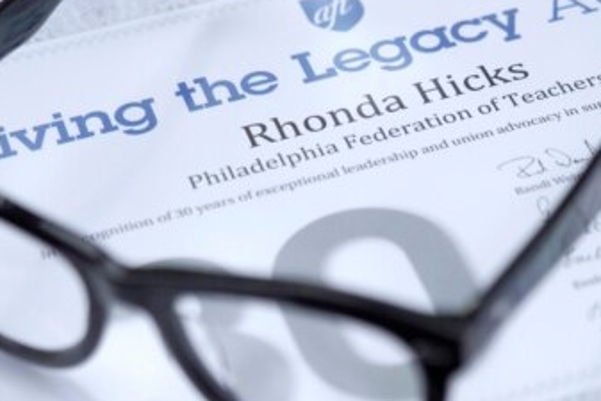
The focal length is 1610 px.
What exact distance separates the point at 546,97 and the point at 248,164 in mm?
77

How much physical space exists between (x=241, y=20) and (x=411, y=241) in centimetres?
9

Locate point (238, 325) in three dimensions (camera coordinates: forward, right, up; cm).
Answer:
(36, -1, -3)

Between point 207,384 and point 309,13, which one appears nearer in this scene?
point 207,384

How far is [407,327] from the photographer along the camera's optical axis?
303 mm

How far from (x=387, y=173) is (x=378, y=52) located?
0.05m

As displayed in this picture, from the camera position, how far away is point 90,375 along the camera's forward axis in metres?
0.35

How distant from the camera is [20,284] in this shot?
0.37 m

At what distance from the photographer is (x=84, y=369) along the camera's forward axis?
0.35 meters

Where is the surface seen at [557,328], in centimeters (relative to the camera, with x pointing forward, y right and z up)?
(36, 6, -3)

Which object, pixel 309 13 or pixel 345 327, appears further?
pixel 309 13

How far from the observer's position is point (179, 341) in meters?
0.34

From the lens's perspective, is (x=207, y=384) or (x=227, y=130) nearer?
(x=207, y=384)

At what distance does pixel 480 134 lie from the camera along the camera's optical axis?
0.40m

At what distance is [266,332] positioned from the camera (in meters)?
0.36

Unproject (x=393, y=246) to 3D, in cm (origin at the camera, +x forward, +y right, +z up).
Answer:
(37, 2, -1)

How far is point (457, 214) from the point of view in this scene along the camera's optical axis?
1.24 feet

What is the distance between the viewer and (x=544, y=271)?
0.34 meters

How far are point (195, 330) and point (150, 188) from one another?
1.9 inches

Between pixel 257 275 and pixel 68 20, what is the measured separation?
0.11 metres

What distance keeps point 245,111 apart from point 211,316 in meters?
0.07
